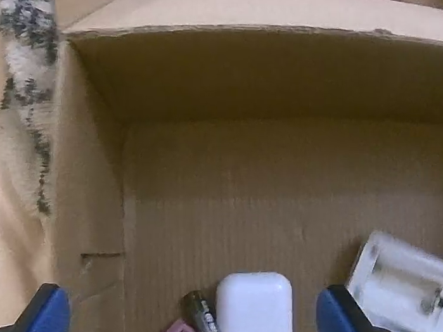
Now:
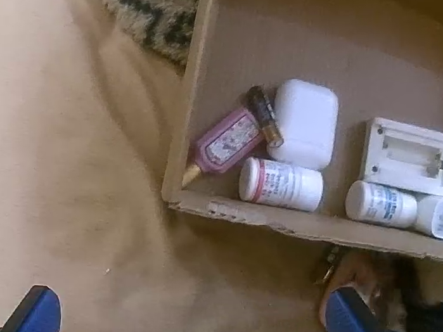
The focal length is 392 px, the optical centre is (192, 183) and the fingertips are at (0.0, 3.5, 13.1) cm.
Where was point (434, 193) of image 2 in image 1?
out of view
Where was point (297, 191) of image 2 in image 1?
out of view
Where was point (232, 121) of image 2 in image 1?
out of view
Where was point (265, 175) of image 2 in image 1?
out of view
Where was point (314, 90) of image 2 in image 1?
[257, 282]
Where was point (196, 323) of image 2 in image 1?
out of view
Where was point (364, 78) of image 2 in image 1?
[324, 236]
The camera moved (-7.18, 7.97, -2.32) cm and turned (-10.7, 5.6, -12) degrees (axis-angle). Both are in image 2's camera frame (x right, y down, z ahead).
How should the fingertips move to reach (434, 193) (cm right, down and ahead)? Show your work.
In image 1: out of view, so can't triangulate
Depth ~ 23.7 cm
Right of the camera ~ 16.9 cm
Down from the camera ~ 0.7 cm
From the fingertips = (right, down, depth) - fingertips = (16.9, 0.7, 23.7) - (0.0, 3.5, 13.1) = (16.9, -2.8, 10.6) cm
Is that point where the fingertips would close? no
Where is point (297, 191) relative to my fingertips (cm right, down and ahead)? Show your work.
In image 1: out of view, so can't triangulate
Depth ~ 23.0 cm
Right of the camera = (x - centre x) * depth / focal length = (297 - 192) * 23.0 / 392 = 6.2 cm
Down from the camera = (y - centre y) * depth / focal length = (191 - 183) * 23.0 / 392 = 0.5 cm
From the fingertips = (right, down, depth) - fingertips = (6.2, 0.5, 23.0) - (0.0, 3.5, 13.1) = (6.2, -3.0, 9.9) cm
Is that point where the fingertips would close? no
